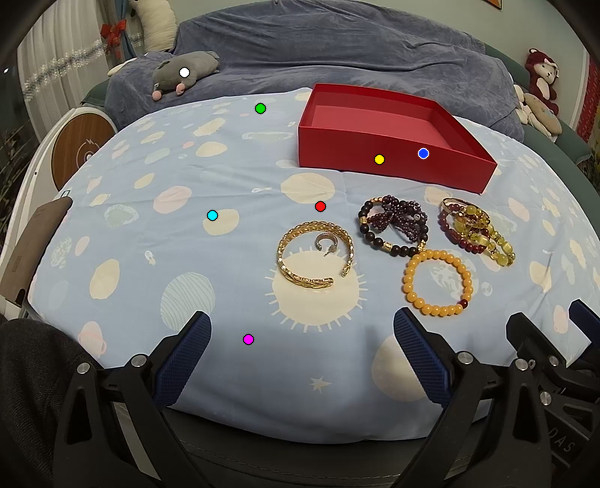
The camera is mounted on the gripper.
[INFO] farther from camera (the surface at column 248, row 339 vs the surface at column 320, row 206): surface at column 320, row 206
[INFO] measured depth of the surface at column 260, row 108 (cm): 39
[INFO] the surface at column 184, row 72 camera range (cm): 76
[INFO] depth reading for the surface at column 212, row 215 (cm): 21
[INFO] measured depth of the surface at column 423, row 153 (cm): 21
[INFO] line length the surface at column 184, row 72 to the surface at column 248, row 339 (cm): 118
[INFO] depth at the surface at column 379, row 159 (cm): 22
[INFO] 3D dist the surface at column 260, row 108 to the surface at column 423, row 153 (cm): 33
